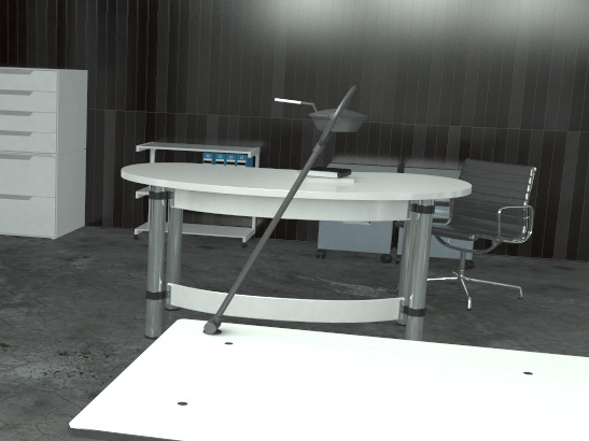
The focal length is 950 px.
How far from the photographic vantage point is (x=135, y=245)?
6427 millimetres

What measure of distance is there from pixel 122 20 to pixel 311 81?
4.73ft

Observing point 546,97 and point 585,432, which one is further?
point 546,97

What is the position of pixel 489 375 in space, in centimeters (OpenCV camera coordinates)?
(37, 30, 188)

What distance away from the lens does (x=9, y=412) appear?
3279 mm

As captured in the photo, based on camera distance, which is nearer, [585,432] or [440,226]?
[585,432]

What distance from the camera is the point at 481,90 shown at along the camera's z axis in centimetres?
658

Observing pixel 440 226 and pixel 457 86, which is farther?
pixel 457 86

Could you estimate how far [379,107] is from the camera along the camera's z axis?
21.9ft

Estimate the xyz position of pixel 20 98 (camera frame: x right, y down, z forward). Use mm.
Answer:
(-1860, -833, 6366)

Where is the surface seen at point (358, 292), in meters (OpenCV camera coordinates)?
(0.35, 0.40, 5.42)

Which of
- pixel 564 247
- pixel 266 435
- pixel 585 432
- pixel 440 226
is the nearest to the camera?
pixel 266 435

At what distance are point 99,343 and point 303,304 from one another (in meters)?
0.91

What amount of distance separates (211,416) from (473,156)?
5.31 m

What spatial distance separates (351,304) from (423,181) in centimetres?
72

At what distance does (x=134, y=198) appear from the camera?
7.00 m

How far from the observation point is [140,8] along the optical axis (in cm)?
678

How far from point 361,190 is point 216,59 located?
122 inches

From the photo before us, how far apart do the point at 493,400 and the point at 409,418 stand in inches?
7.9

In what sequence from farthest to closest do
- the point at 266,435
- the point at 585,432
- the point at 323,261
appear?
the point at 323,261 → the point at 585,432 → the point at 266,435

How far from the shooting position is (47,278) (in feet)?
17.5

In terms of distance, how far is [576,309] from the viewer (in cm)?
531

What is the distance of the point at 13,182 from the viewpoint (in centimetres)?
647
